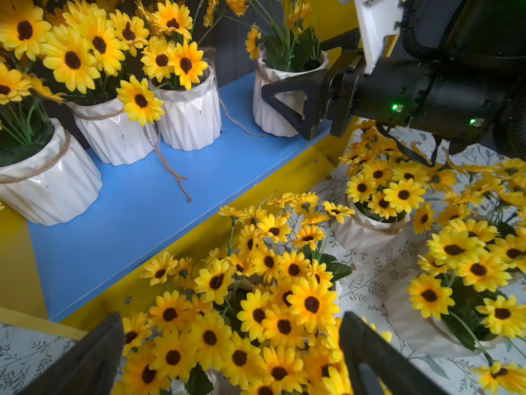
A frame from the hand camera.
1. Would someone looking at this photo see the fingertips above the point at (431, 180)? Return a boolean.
False.
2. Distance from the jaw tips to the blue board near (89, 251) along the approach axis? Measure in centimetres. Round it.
Approx. 12 cm.
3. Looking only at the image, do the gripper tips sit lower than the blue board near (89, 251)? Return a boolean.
True.
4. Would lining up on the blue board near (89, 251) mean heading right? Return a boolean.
False
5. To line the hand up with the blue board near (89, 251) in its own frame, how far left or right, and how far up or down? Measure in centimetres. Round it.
15 cm to the left, then 6 cm down.
